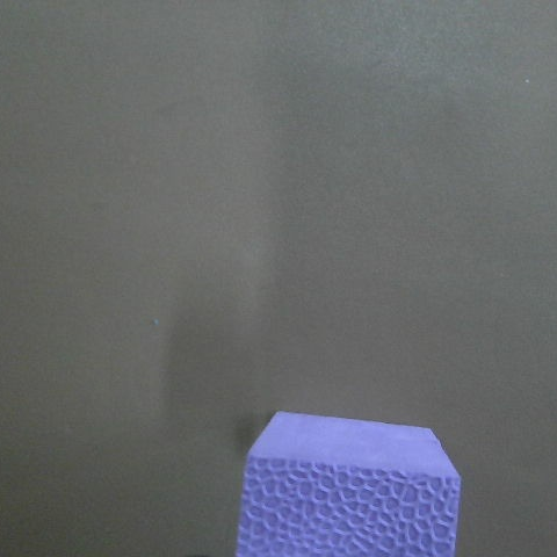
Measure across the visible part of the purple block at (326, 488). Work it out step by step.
True size: about 6.0 cm
Opposite edges: (244, 483), (459, 498)
Size in pixels = sqrt((459 - 244)^2 + (498 - 483)^2) = 216 px
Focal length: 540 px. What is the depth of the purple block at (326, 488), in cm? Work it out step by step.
Distance from the camera = focal length * true size / size in pixels = 540 * 6.0 / 216 = 15.0 cm
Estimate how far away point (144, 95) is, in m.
0.221
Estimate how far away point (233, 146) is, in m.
0.219
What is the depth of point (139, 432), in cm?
21.5
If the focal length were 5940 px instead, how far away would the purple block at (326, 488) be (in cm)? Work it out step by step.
Distance from the camera = focal length * true size / size in pixels = 5940 * 6.0 / 216 = 165.0 cm
